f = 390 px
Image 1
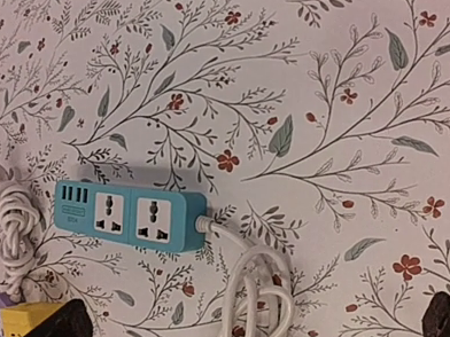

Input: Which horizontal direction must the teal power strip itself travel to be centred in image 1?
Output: right
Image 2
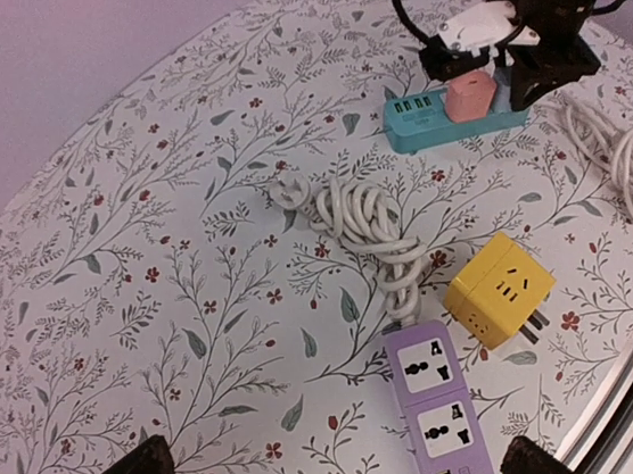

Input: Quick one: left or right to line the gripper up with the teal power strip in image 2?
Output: right
